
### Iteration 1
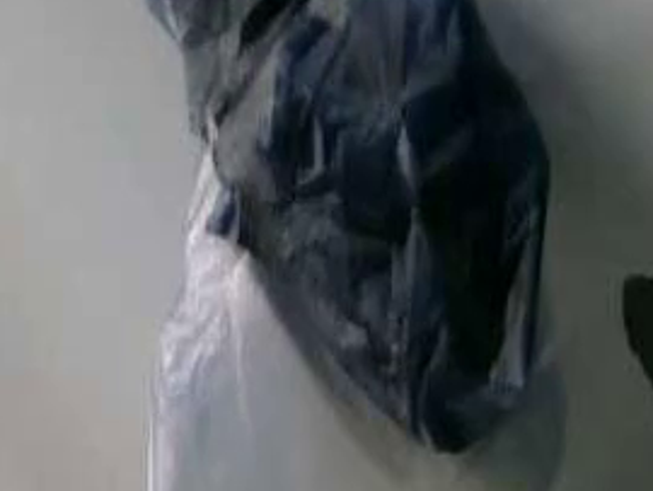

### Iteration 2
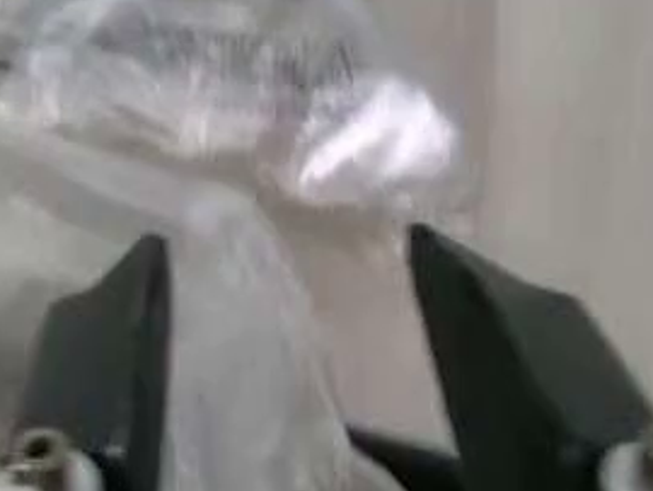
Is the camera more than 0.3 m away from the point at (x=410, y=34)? Yes
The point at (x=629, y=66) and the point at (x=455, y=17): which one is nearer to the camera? point at (x=455, y=17)
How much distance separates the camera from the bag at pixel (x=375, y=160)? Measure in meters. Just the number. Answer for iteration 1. 0.142
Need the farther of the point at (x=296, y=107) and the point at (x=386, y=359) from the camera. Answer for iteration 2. point at (x=386, y=359)
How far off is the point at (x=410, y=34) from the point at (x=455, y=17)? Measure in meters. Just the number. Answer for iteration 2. 0.022
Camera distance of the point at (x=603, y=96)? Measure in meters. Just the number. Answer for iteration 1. 0.129
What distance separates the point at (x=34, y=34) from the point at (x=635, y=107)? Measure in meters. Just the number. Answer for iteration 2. 0.300
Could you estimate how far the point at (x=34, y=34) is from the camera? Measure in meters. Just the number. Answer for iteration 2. 0.390
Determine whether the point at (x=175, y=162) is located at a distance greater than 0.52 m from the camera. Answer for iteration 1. No
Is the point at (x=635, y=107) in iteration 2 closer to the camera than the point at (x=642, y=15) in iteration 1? No
